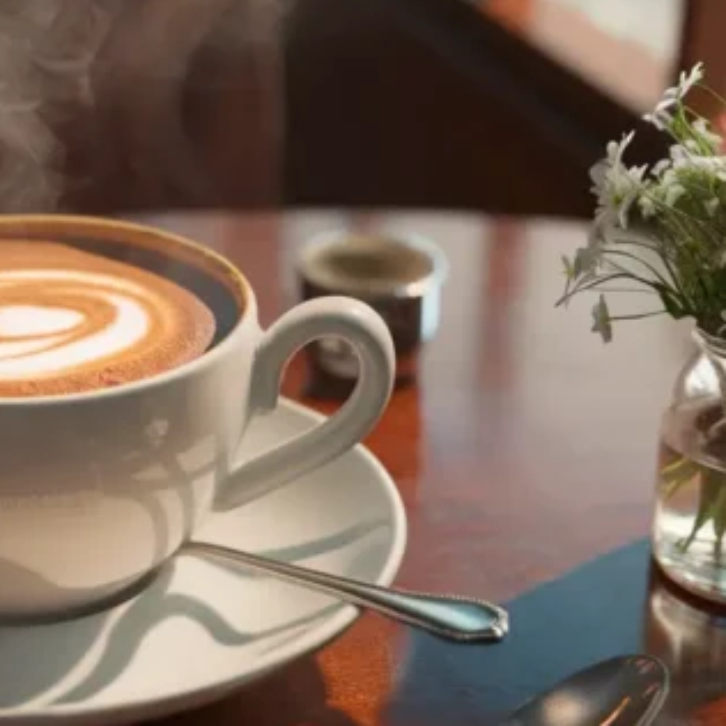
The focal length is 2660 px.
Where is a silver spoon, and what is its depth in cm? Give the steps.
Position in the image: (382, 598)
Edges: (184, 545), (506, 632)
Size in pixels = √((506 − 184)² + (632 − 545)²) = 334 px
True size ≈ 6.8 cm
Depth = focal length × true size / size in pixels = 2660 × 6.8 / 334 = 54.2 cm
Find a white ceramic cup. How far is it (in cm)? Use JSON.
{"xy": [58, 451], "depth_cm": 52.8}
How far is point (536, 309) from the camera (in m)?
0.75
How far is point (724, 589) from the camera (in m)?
0.58
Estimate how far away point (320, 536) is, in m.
0.59
